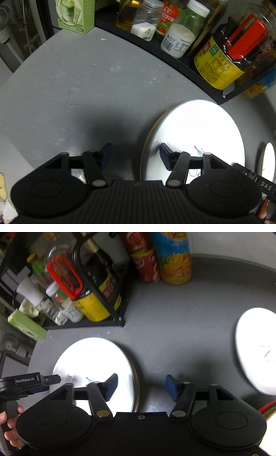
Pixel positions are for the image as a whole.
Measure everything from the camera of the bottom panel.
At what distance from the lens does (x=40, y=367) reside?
1.053 ft

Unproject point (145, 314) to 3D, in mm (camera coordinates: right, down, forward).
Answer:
(7, -69, 276)

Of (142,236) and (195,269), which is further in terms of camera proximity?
(195,269)

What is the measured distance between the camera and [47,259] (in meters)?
0.134

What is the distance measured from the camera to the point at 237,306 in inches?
8.53

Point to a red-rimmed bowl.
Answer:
(269, 406)

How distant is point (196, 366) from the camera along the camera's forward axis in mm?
198

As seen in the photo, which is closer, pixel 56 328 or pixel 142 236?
pixel 142 236

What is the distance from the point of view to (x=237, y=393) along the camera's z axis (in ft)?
0.512

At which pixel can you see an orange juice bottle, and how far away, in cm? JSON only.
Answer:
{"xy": [174, 257], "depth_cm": 21.3}

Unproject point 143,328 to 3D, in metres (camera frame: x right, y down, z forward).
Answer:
(0.004, -0.035, 0.261)

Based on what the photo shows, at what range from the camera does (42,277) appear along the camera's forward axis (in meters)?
0.224

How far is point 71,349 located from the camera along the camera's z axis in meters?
0.212

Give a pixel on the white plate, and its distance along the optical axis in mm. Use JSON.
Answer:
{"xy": [93, 359], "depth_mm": 211}

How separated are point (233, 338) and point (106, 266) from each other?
310mm

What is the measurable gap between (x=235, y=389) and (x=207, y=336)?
109 millimetres

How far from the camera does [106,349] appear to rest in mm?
198

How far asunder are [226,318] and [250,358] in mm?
96

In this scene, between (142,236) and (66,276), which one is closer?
(66,276)

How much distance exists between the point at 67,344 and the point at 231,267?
51.3cm
